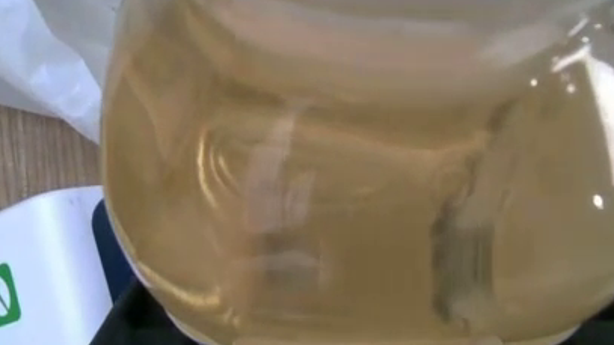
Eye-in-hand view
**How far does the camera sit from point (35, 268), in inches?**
5.7 in

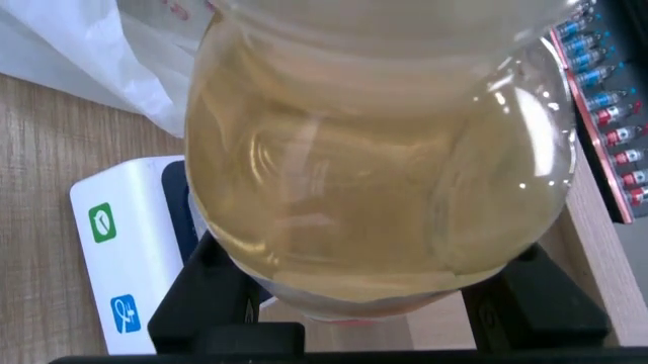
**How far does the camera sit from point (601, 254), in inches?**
11.0 in

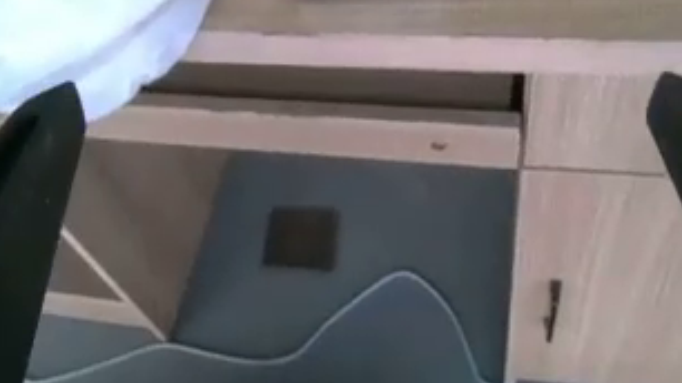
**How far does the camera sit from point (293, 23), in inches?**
18.1 in

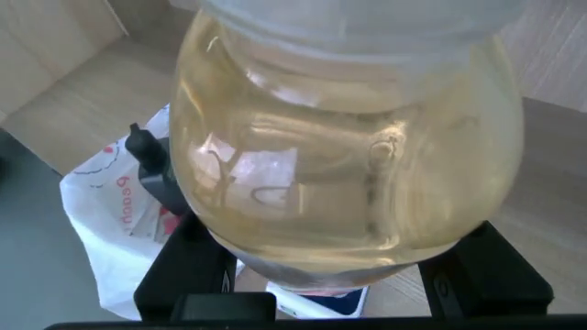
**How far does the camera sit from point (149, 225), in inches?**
16.2 in

